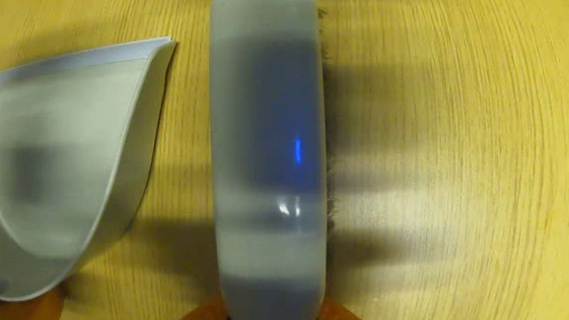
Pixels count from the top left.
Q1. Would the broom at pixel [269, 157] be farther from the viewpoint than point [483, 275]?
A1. no

